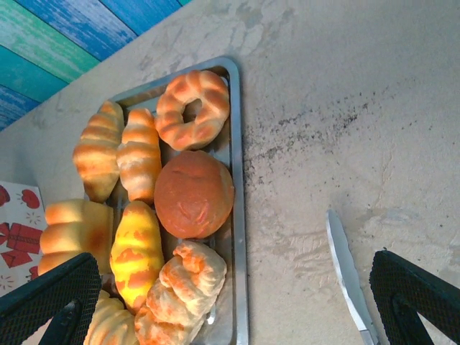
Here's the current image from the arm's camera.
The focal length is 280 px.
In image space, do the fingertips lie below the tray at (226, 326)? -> No.
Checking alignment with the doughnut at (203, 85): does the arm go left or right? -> Hmm, left.
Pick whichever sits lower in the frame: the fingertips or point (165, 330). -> Point (165, 330) is lower in the frame.
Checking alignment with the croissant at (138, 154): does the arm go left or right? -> Hmm, left.
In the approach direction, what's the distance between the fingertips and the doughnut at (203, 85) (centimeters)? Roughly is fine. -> About 27cm.
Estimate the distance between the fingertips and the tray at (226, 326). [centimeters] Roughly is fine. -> Around 22cm, I'd say.
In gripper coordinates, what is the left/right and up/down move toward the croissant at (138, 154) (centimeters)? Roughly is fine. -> It's 12cm left and 7cm down.
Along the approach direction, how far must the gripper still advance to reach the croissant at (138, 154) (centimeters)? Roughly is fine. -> Approx. 24cm.
